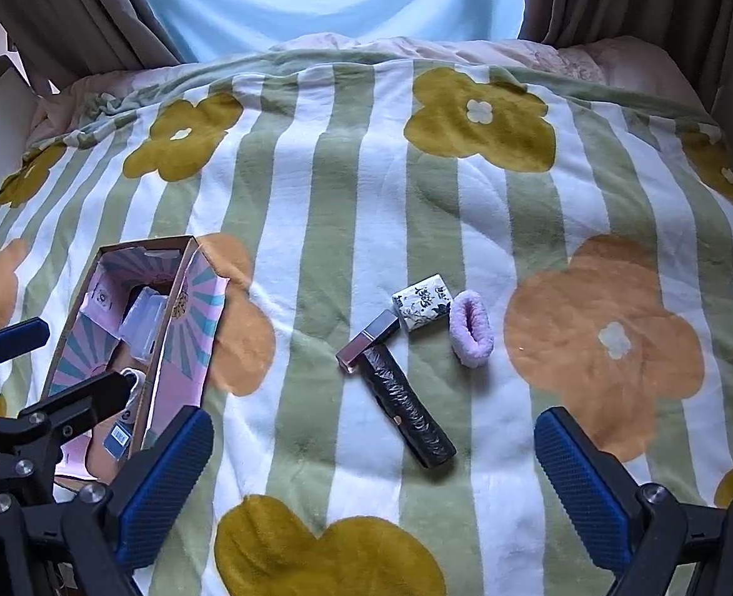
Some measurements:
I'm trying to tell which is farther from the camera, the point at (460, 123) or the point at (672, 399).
That's the point at (460, 123).

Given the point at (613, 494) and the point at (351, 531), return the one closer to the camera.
The point at (613, 494).

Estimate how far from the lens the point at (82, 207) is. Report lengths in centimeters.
That's 58.3 centimetres.

